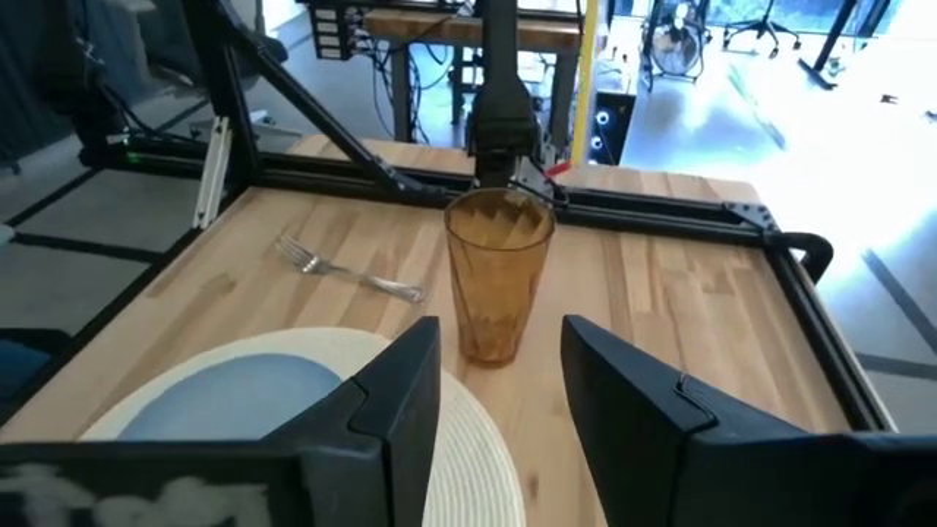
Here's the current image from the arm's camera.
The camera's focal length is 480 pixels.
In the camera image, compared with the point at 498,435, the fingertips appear higher.
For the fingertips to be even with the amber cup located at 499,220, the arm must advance 31.0 cm.
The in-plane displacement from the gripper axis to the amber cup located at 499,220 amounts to 1.9 cm right and 5.8 cm down.
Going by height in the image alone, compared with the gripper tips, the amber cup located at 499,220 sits higher.
